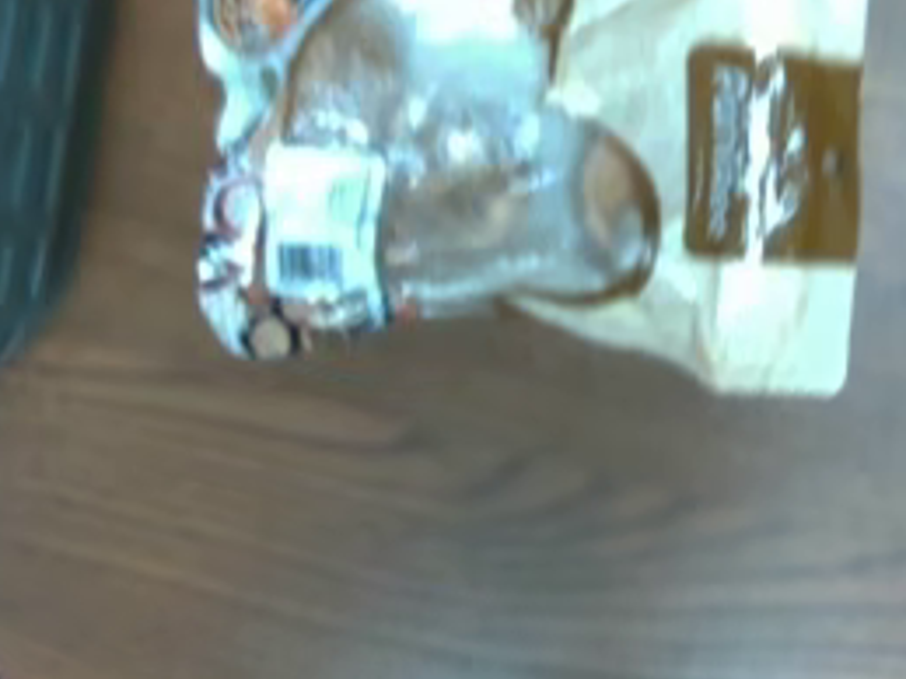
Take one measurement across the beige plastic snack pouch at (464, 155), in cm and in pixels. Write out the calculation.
True size ≈ 21.5 cm
Endpoints: (222, 155), (858, 155)
Size in pixels = 858 − 222 = 636 px
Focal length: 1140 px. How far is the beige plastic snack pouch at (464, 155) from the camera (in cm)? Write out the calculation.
Depth = focal length × true size / size in pixels = 1140 × 21.5 / 636 = 38.5 cm
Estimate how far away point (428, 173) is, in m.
0.380
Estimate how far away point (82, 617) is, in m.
0.434
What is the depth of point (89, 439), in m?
0.426
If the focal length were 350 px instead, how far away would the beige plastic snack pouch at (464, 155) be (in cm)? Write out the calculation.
Depth = focal length × true size / size in pixels = 350 × 21.5 / 636 = 11.8 cm
